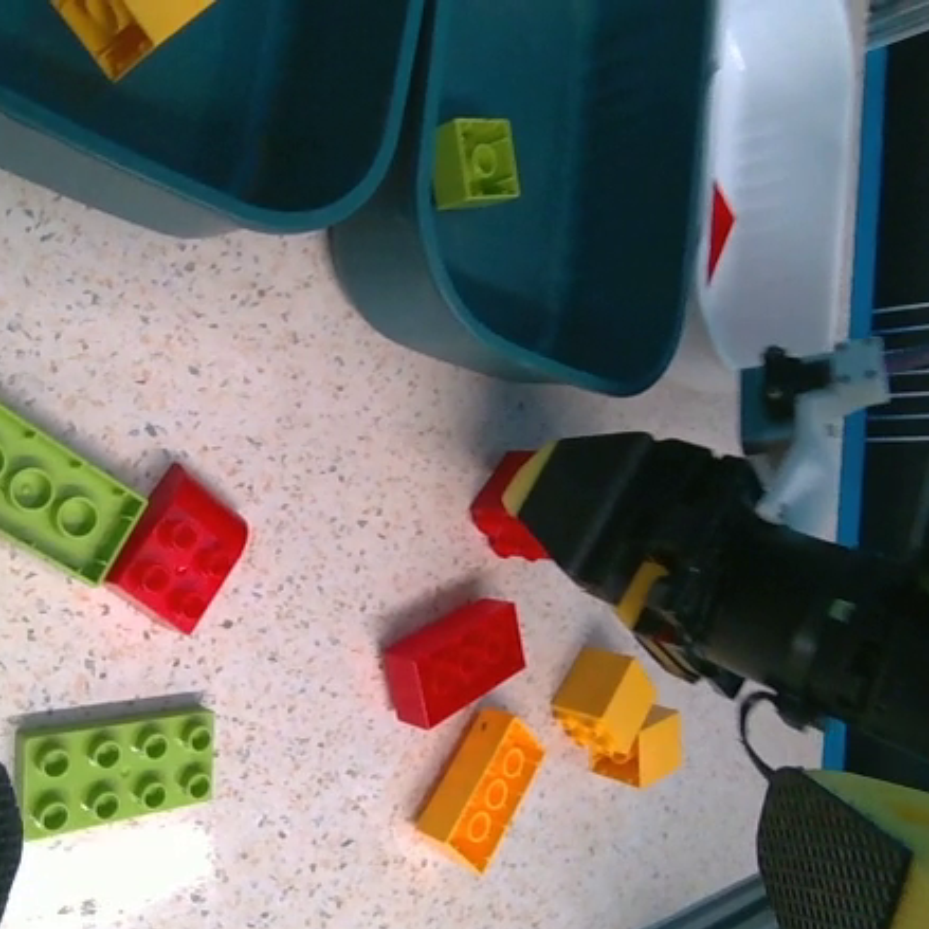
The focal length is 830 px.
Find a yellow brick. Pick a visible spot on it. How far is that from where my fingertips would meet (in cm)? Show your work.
Where the fingertips would meet: pixel (387, 809), depth ≈ 9.3 cm
Yellow brick: pixel (468, 813), depth ≈ 35.0 cm
Forward = object depth - fingertip depth = 35.0 - 9.3 = 25.7 cm
Right of the fingertips ≈ 3.8 cm
Down from the fingertips ≈ 9.7 cm
Total distance = sqrt(forward^2 + right^2 + down^2) = sqrt(25.7^2 + 3.8^2 + 9.7^2) = 27.7 cm
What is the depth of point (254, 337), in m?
0.30
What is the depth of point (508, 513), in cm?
32.9
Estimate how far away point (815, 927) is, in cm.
8.3
